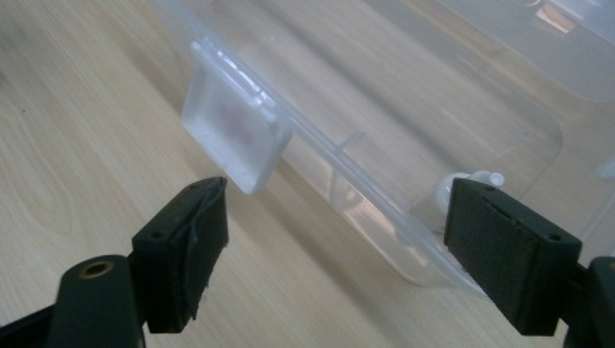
Any idea how far the latch located at (234, 128) is from the spot at pixel (425, 115)? Use m.
=> About 0.156 m, straight-line.
I'm wondering how far the spot at pixel (250, 187) is from the spot at pixel (97, 158). Use m.
=> That's roughly 0.152 m.
What's the depth to the latch located at (234, 128)? Use m.
=> I'd estimate 0.173 m.
Estimate the distance between the camera and the spot at pixel (97, 158). Use m.
=> 0.247 m from the camera.
